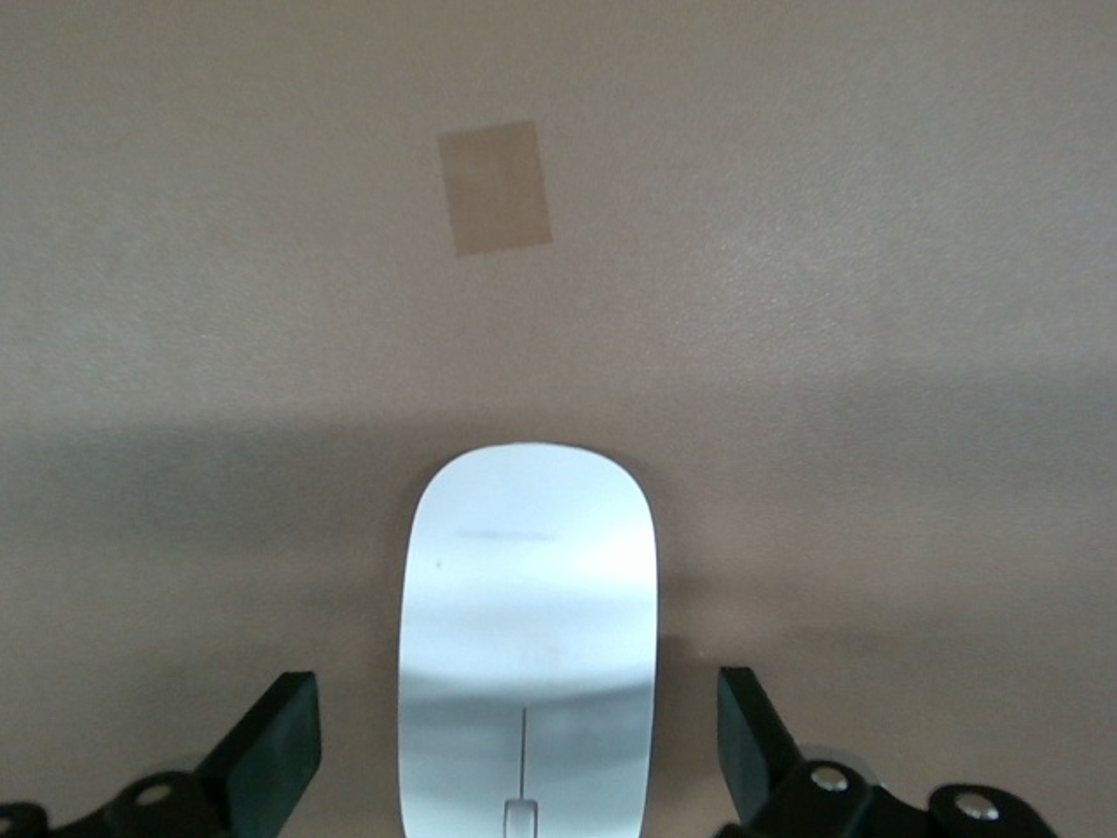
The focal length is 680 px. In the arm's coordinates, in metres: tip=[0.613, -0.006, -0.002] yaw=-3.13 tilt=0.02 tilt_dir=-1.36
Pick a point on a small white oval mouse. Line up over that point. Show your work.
Small white oval mouse: pixel (529, 580)
Spot straight below the gripper: (521, 682)
Error right in the image: about 0.003 m
Error up in the image: about 0.028 m
Image right, in the arm's axes = (cos(yaw), sin(yaw)) = (cos(-3.13), sin(-3.13)) = (-1.000, -0.012)
Image up, in the arm's axes = (-sin(yaw), cos(yaw)) = (0.012, -1.000)
Move = error right * image right + error up * image up = 0.003 * (-1.000, -0.012) + 0.028 * (0.012, -1.000) = (-0.003, -0.028) m
Goal = tip + move = (0.613, -0.006) + (-0.003, -0.028) = (0.610, -0.034) m
Distance to move = sqrt((-0.003)^2 + (-0.028)^2) = 0.028 m
Lined up before the move (within 0.02 m)? 0.028 >= 0.02, so no
